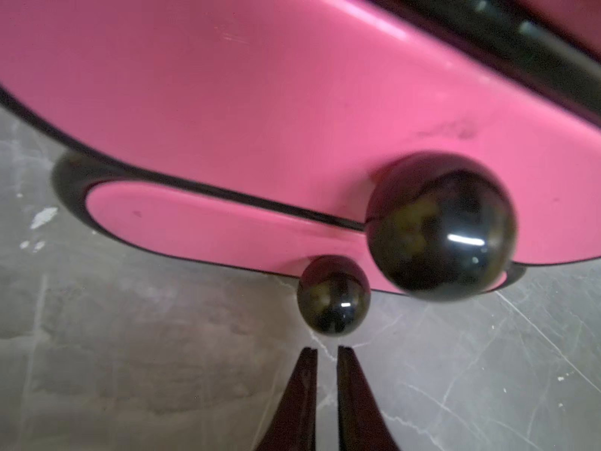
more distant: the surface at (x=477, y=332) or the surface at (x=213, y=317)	the surface at (x=477, y=332)
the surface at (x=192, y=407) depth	0.105 metres
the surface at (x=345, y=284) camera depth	0.096 metres
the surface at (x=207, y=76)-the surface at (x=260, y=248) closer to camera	the surface at (x=207, y=76)
